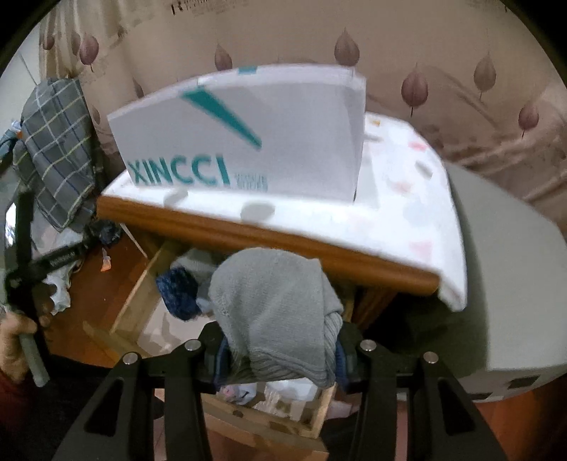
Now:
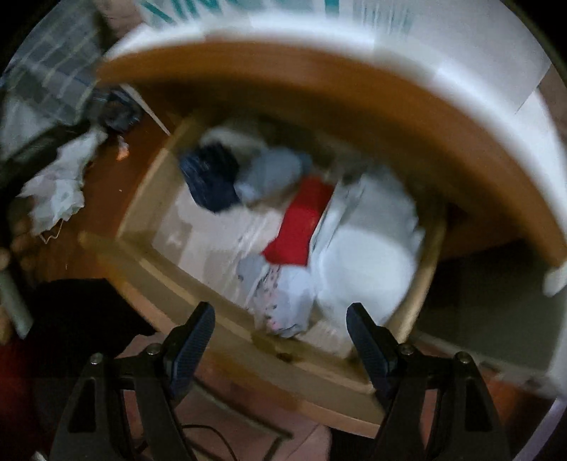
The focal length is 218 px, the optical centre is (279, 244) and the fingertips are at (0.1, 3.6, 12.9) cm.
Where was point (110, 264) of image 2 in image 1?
[110, 349]
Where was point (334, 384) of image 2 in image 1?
[286, 432]
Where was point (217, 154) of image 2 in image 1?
[182, 277]
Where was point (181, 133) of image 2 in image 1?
[155, 258]
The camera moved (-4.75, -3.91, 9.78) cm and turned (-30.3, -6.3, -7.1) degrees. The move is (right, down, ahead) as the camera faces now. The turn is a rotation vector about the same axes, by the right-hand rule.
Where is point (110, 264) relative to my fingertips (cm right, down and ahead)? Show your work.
Same point in image 1: (110, 349)
Lens distortion: too large to triangulate
Estimated depth: about 17.4 cm
Right of the camera: about -17.4 cm
Down from the camera: about 2.0 cm
From the fingertips = (right, down, depth) - fingertips = (-17.4, 2.0, 17.4) - (0.1, 3.6, 12.9) = (-17.5, -1.6, 4.5) cm
If I closed now, would that point be between the fingertips? no
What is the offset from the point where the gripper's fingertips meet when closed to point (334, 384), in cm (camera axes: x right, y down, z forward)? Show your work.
Same point in image 1: (286, 432)
Lens distortion: too large to triangulate
Estimated depth: about 17.1 cm
Right of the camera: about 5.2 cm
Down from the camera: about 13.3 cm
From the fingertips = (right, down, depth) - fingertips = (5.2, 13.3, 17.1) - (0.1, 3.6, 12.9) = (5.1, 9.7, 4.2) cm
If I closed now, would that point be between the fingertips? no
